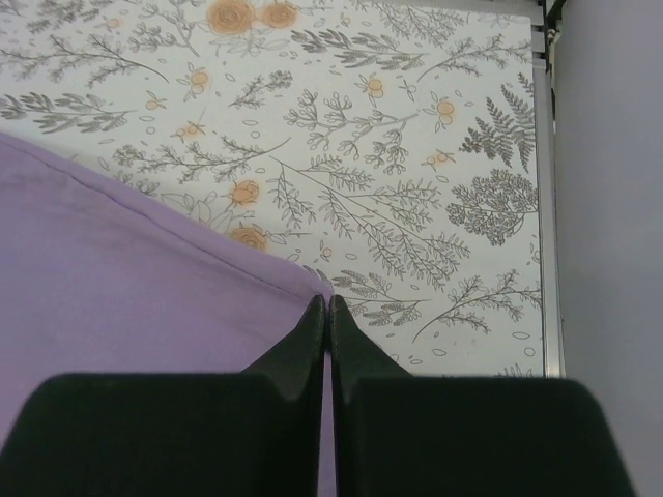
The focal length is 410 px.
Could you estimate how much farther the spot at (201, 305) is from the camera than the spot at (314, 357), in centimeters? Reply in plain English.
by 17.1 cm
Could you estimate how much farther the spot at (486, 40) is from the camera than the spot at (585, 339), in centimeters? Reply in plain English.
by 7.5 cm
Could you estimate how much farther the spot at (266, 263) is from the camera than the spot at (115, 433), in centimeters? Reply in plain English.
by 23.3 cm
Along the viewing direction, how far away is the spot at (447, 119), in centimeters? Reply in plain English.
I'd estimate 31.1 cm.
